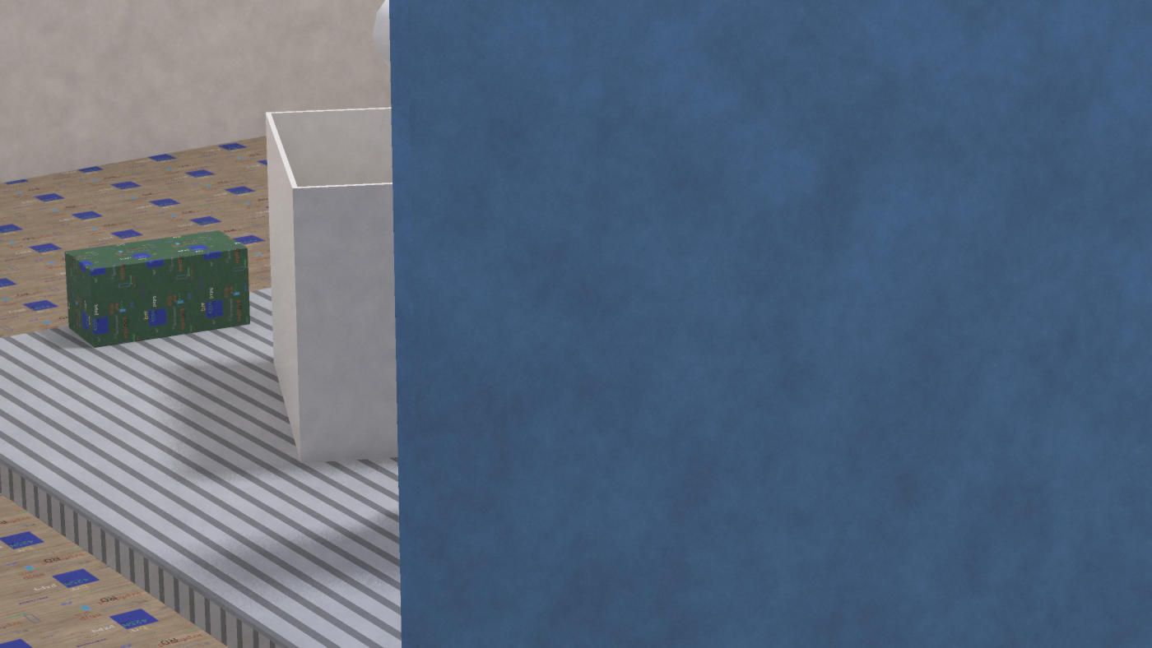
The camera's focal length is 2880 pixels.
| farther from lens, the spot at pixel (973,454) or the box at (157,288) | the box at (157,288) |
| farther from lens, the spot at pixel (277,239) or the spot at pixel (460,546) | the spot at pixel (277,239) |
| farther from lens, the spot at pixel (183,294) or the spot at pixel (391,305) | the spot at pixel (183,294) |
| farther from lens, the spot at pixel (299,402) or the spot at pixel (58,312) | the spot at pixel (58,312) |
| estimated 3D distance, the box at (157,288) to the spot at pixel (973,454) | 2.8 feet |
